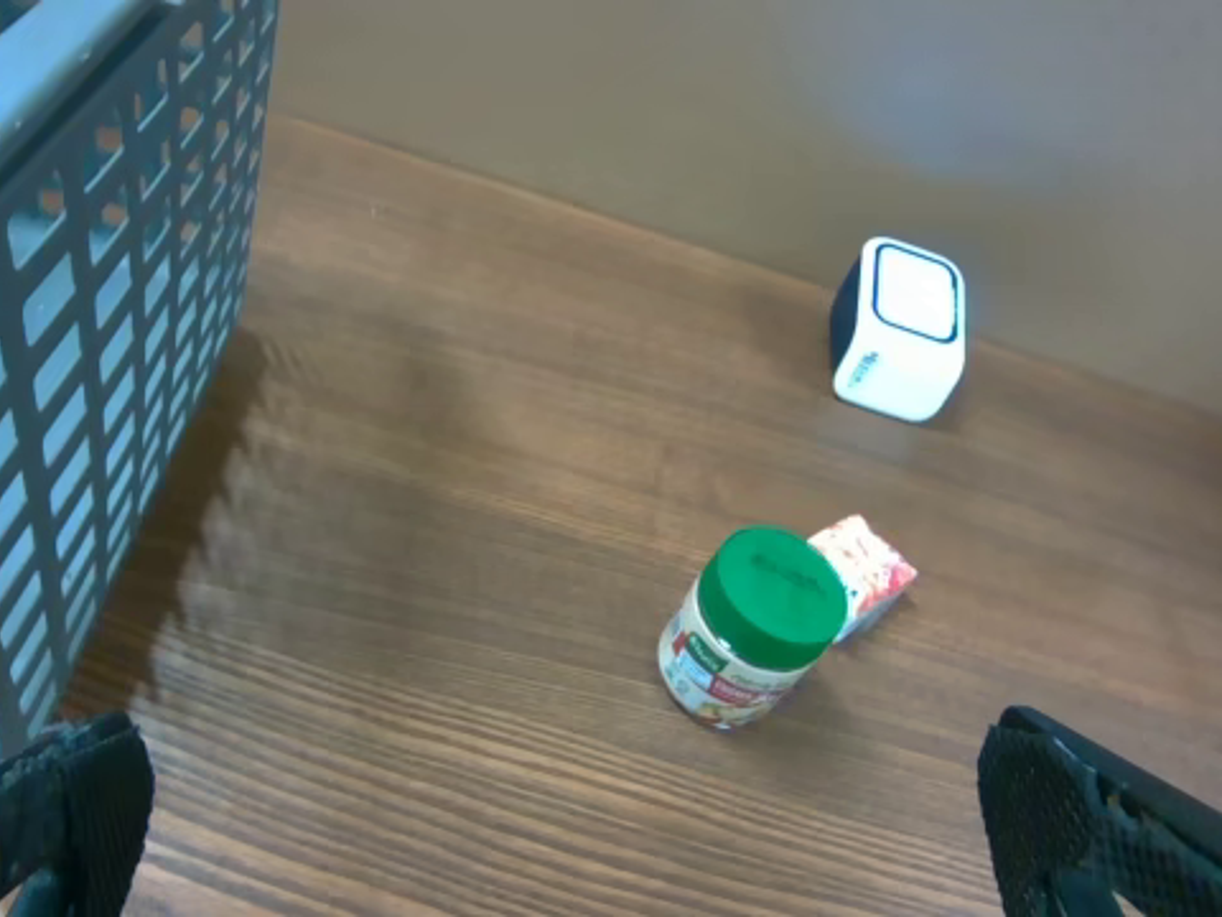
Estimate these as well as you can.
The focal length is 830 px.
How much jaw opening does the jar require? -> 6.4cm.
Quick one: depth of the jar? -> 36.3cm.
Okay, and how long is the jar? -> 10.0cm.
